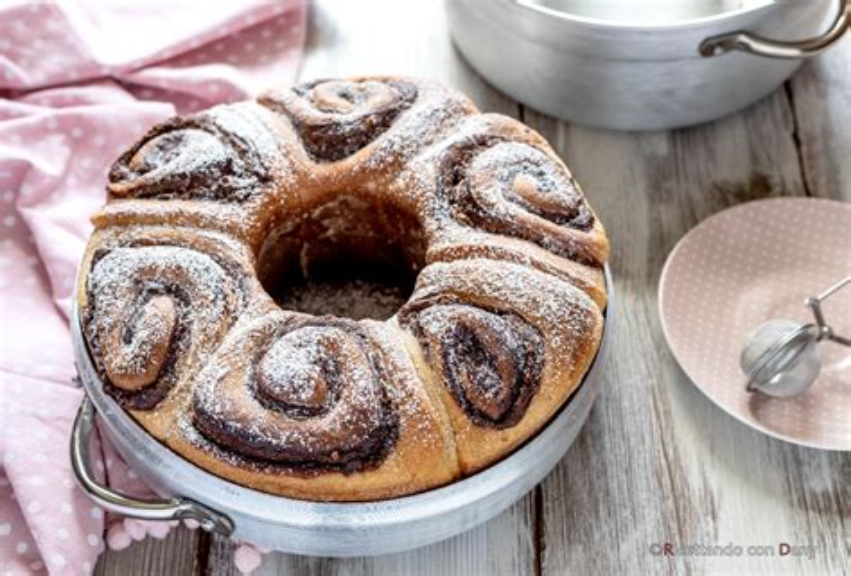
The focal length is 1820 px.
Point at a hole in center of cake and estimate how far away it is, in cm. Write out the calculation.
Position in the image: (343, 259)
Opposite edges: (259, 270), (424, 250)
Apparent span = √((424 − 259)² + (270 − 250)²) = 166 px
Actual span ≈ 8.4 cm
Distance = focal length × actual span ÷ apparent span = 1820 × 8.4 ÷ 166 = 92.1 cm
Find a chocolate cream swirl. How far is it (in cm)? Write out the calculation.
Position in the image: (298, 395)
Opposite edges: (200, 383), (394, 410)
Apparent span = √((394 − 200)² + (410 − 383)²) = 196 px
Actual span ≈ 8.6 cm
Distance = focal length × actual span ÷ apparent span = 1820 × 8.6 ÷ 196 = 79.9 cm
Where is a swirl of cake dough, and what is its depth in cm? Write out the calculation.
Position in the image: (500, 349)
Opposite edges: (489, 261), (510, 447)
Apparent span = √((510 − 489)² + (447 − 261)²) = 187 px
Actual span ≈ 8.5 cm
Distance = focal length × actual span ÷ apparent span = 1820 × 8.5 ÷ 187 = 82.7 cm
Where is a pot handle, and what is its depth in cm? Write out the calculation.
Position in the image: (126, 501)
Opposite edges: (70, 445), (228, 535)
Apparent span = √((228 − 70)² + (535 − 445)²) = 182 px
Actual span ≈ 8.1 cm
Distance = focal length × actual span ÷ apparent span = 1820 × 8.1 ÷ 182 = 81.0 cm
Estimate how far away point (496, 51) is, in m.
1.023
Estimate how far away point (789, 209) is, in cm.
98.1
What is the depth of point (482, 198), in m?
0.863
